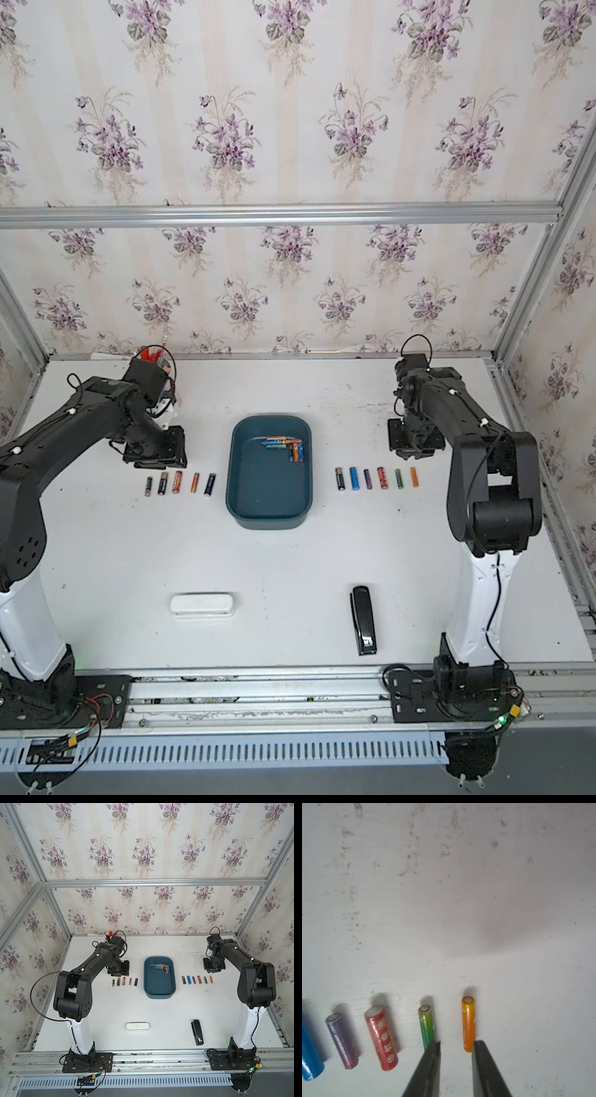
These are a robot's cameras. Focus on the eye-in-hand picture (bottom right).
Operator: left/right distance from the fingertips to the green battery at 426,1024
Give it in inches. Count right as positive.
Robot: -0.8
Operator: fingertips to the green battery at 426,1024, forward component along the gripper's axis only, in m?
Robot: 0.034
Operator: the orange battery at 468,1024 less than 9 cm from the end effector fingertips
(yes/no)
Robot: Yes
